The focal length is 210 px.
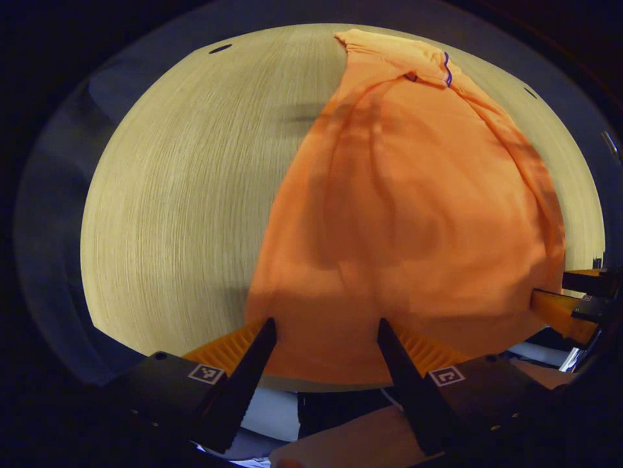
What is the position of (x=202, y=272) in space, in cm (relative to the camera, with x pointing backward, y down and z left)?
(-14.7, 3.4, 8.8)

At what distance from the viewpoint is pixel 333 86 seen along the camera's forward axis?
0.545ft

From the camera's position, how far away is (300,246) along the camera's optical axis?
0.144 metres

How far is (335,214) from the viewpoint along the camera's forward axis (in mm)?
145

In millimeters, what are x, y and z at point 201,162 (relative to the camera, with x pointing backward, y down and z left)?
(-162, -75, 102)

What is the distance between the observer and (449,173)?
0.452ft

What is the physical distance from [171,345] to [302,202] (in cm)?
20.1

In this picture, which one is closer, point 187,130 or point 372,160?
point 372,160

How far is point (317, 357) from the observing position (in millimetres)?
129

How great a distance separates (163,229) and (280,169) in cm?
12.2

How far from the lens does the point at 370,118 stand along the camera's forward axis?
153 millimetres

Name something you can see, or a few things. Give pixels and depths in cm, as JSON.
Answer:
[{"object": "desk", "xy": [184, 195], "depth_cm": 15.9}]

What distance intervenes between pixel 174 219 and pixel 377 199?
6.74 inches

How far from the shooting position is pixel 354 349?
0.127m

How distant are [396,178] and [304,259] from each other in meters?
0.095

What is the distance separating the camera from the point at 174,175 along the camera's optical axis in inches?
6.46

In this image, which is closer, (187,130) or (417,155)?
(417,155)
